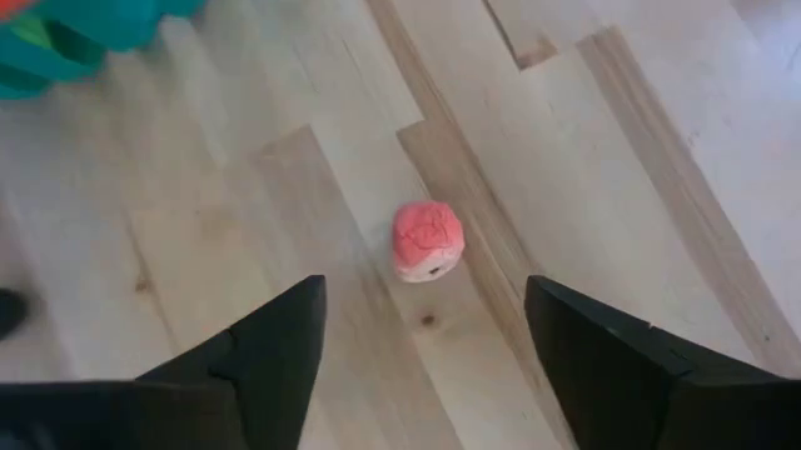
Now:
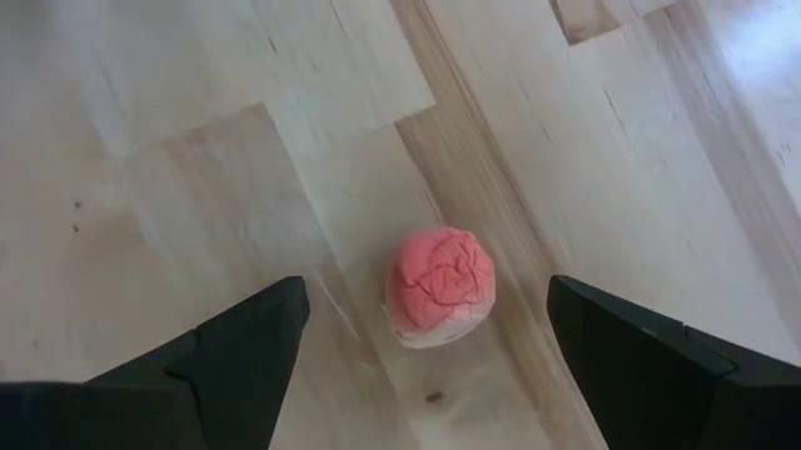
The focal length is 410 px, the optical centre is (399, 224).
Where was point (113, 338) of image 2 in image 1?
[219, 280]
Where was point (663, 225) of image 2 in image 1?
[596, 196]
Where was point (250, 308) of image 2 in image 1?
on the gripper
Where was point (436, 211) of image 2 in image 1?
[425, 192]
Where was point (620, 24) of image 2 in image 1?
[558, 51]
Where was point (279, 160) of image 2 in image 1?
[320, 162]
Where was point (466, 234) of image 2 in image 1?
[442, 204]
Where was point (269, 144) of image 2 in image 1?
[313, 152]
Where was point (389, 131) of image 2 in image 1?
[392, 139]
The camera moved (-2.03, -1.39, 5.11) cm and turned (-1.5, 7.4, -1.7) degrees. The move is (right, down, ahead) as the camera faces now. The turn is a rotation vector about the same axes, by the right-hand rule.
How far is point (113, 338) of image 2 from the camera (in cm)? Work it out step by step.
In image 1: (219, 280)
Lens distortion: small
Without the rotation = (219, 280) rotated by (1.5, -7.4, 1.7) degrees = (151, 266)
Parallax in y = 266 - 338 = -72 px
Pixels from centre = 266 - 224 = 42 px
Depth = (focal length * move down - pixels from centre * move ahead) / parallax = (410 * (-1.39) - 42 * 5.11) / (-72) = (-569.9 - 214.62) / (-72) = -784.52 / (-72) = 10.9 cm
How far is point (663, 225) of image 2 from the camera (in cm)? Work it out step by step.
In image 1: (596, 196)
Lens distortion: small
Without the rotation = (596, 196) rotated by (1.5, -7.4, 1.7) degrees = (535, 192)
Parallax in x = 535 - 663 = -128 px
Pixels from centre = 535 - 399 = 136 px
Depth = (focal length * move right - pixels from centre * move ahead) / parallax = (410 * (-2.03) - 136 * 5.11) / (-128) = (-832.3 - 694.96) / (-128) = -1527.26 / (-128) = 11.9 cm
